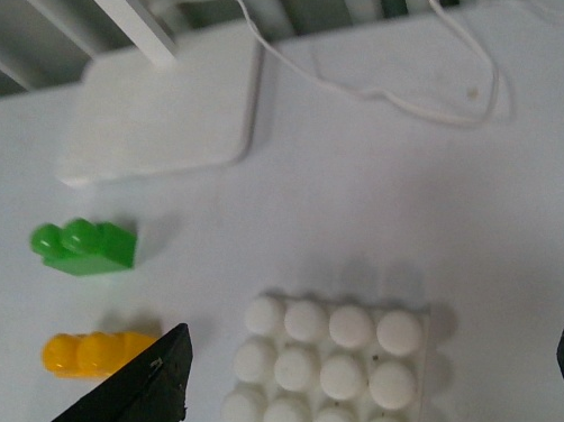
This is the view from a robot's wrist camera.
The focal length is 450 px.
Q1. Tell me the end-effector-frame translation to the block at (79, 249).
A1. left by 0.207 m, down by 0.117 m, forward by 0.224 m

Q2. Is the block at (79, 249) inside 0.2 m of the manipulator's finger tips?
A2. no

